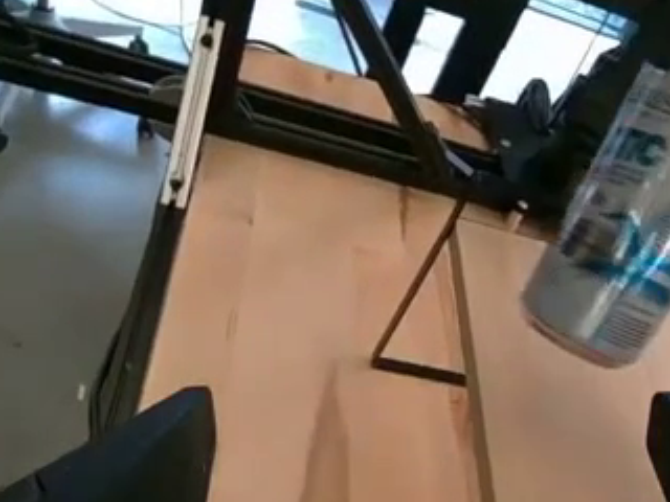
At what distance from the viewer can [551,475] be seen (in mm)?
283

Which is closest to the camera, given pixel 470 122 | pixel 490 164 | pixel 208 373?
pixel 208 373

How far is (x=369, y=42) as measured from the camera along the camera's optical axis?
57.6 cm

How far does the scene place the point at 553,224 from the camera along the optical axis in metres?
0.691

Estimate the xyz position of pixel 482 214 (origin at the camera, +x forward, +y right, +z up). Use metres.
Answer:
(0.674, 0.149, 0.036)

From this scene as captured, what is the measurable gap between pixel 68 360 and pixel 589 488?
1.289 meters

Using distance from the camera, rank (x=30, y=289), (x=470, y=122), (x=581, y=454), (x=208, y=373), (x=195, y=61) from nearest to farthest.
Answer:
(x=581, y=454)
(x=208, y=373)
(x=195, y=61)
(x=470, y=122)
(x=30, y=289)

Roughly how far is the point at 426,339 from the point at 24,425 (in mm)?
1013

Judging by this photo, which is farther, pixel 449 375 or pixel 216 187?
pixel 216 187

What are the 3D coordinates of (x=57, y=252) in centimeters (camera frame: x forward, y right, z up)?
(158.3, -62.2, -0.5)

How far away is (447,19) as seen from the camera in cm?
102.8

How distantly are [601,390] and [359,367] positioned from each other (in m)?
0.198

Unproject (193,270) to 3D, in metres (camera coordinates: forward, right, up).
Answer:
(0.511, -0.103, -0.015)

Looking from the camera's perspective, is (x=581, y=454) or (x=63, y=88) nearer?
(x=581, y=454)

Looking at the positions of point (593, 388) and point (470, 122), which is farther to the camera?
point (470, 122)

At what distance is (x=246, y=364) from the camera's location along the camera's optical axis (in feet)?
1.515

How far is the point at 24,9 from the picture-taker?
195.7cm

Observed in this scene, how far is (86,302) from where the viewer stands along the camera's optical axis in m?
1.511

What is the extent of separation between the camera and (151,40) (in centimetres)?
212.9

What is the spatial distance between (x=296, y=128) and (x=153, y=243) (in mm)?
205

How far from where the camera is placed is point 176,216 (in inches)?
21.55

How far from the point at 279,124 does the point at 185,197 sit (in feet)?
0.447
